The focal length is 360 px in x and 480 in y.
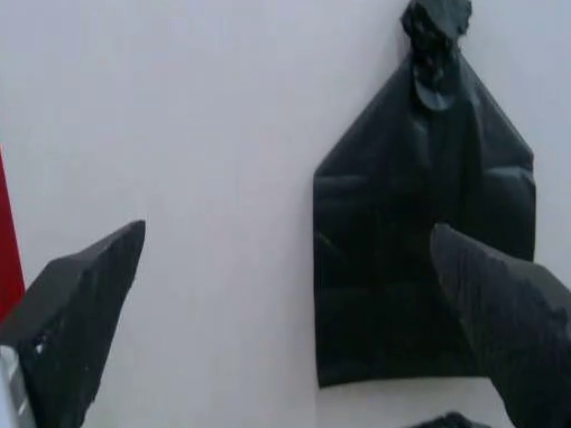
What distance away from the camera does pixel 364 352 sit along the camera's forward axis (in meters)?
0.544

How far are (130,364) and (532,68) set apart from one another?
0.670 meters

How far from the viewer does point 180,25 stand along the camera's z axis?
483 mm

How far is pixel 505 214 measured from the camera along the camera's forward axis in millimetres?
528

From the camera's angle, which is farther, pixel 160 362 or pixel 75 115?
pixel 160 362

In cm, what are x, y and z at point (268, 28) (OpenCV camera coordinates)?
(-2.3, -18.4, 49.0)

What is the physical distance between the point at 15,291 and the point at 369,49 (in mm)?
716

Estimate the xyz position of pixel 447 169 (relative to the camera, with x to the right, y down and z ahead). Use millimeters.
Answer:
(219, -44, 513)

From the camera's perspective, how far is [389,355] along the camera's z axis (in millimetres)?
548

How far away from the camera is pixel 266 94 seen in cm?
50.4

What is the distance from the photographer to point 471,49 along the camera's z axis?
509 millimetres

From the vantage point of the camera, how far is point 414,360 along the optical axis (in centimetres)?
55.1

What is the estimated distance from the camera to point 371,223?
51.9 centimetres

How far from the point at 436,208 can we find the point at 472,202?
0.161ft

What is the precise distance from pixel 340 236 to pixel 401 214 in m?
0.086

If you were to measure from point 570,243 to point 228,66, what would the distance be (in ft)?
1.756

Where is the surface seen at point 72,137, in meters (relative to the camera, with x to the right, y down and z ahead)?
(-0.304, -0.083, 0.500)

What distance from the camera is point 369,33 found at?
0.498m

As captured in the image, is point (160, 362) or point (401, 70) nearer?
point (401, 70)

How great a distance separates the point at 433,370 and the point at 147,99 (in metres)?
0.512
